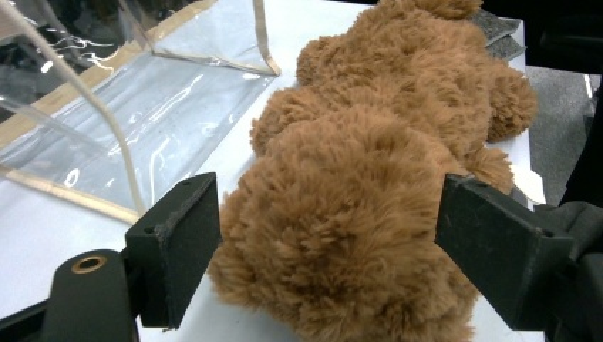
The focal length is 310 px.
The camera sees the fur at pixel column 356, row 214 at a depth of 12.0 centimetres.
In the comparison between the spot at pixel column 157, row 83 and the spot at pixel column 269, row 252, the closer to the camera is the spot at pixel column 269, row 252.
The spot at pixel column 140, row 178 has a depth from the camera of 29.3 centimetres.
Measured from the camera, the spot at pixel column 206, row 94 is 37.5 centimetres away.
